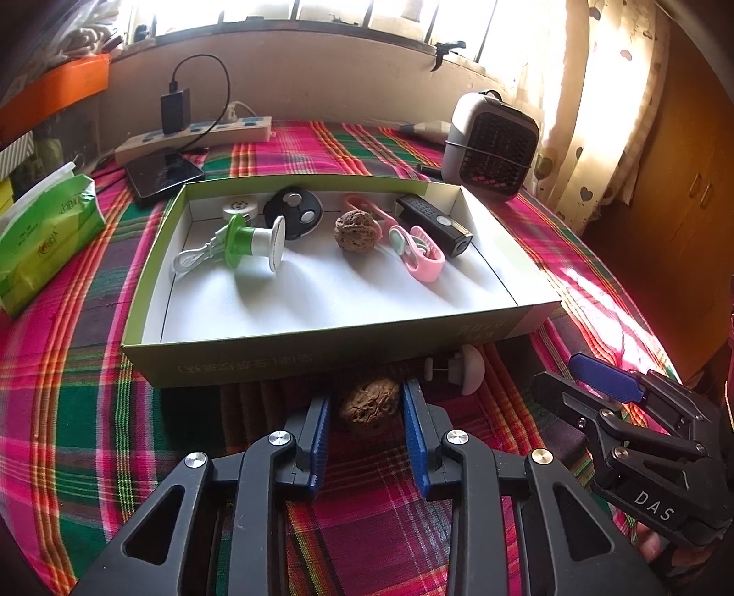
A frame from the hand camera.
which farther the surface at column 570, row 417 or the surface at column 537, row 225: the surface at column 537, row 225
camera depth of the surface at column 480, row 376: 0.127 meters
real distance the surface at column 480, row 376 to the surface at column 542, row 279: 0.095 meters
closest to lens, the surface at column 164, row 368 or the surface at column 192, row 272: the surface at column 164, row 368
